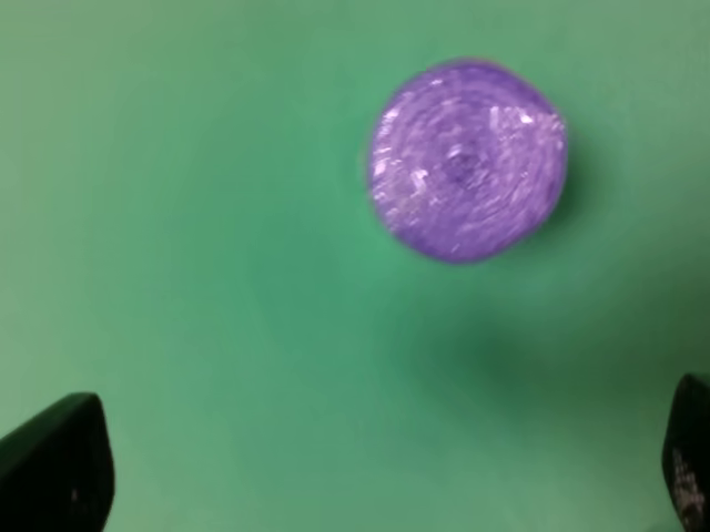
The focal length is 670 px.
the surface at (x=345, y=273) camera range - 33.4 centimeters
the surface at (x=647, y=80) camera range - 32.7 centimeters
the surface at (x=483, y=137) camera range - 21.0 centimeters
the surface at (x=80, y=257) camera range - 32.9 centimeters
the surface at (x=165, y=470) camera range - 34.3 centimeters
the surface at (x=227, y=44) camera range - 32.0 centimeters
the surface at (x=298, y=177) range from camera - 32.8 centimeters
